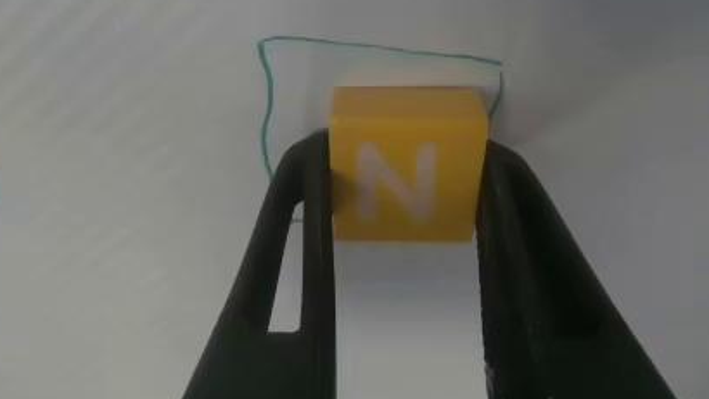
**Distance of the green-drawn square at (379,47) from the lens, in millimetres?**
111mm from the camera.

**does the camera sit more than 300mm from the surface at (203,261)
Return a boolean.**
False

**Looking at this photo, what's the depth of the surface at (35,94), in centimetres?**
Roughly 11.3cm from the viewpoint.

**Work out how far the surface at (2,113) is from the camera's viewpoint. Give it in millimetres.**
The surface at (2,113) sits about 115mm away.

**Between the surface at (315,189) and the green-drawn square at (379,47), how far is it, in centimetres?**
Looks like 3.1cm.

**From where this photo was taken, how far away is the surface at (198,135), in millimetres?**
Close to 121mm.

